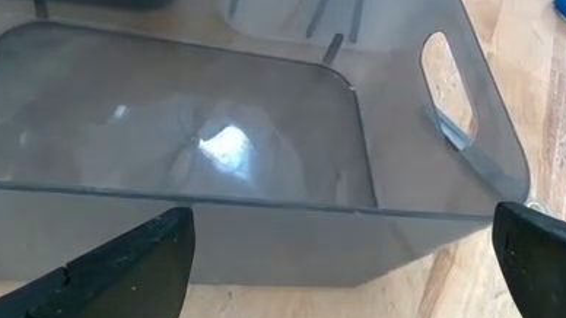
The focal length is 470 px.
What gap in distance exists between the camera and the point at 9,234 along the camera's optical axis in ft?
0.44

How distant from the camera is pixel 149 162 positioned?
20.7 cm

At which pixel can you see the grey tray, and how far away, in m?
(191, 133), 0.221 m

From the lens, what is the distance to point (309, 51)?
0.858 feet

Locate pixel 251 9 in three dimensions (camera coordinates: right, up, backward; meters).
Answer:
(-0.016, 0.076, -0.237)

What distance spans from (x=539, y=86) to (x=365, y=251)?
233mm

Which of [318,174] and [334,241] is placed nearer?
[334,241]

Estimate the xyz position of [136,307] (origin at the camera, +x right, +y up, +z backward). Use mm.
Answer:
(-24, -25, -80)

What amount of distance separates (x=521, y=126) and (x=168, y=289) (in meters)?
0.27

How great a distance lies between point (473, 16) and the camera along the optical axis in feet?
1.12

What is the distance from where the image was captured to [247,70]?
0.25m

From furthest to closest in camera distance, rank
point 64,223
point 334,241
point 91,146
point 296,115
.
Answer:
point 296,115 → point 91,146 → point 334,241 → point 64,223

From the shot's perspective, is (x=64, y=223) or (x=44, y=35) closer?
(x=64, y=223)

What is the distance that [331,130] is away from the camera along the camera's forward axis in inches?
9.67

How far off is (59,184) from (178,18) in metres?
0.10

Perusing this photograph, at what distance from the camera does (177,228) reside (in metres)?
0.10

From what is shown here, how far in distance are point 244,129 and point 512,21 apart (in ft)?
0.82

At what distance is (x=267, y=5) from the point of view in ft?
0.77
